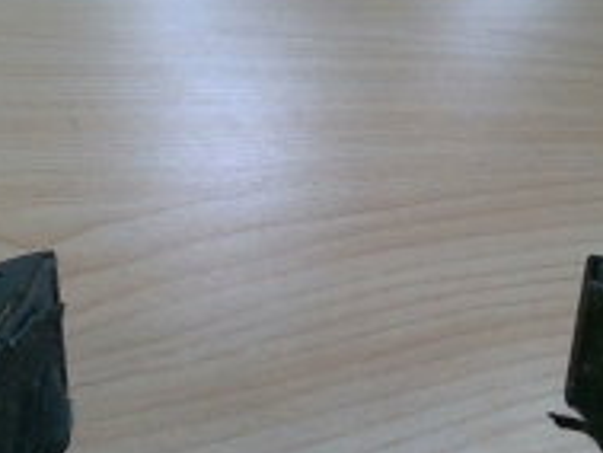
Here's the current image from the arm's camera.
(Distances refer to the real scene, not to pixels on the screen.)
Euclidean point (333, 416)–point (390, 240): 0.060 m
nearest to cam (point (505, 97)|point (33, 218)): point (33, 218)
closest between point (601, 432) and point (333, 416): point (601, 432)
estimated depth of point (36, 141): 0.188 m
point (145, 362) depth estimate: 0.141 m
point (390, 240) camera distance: 0.186 m
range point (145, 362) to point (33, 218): 0.051 m
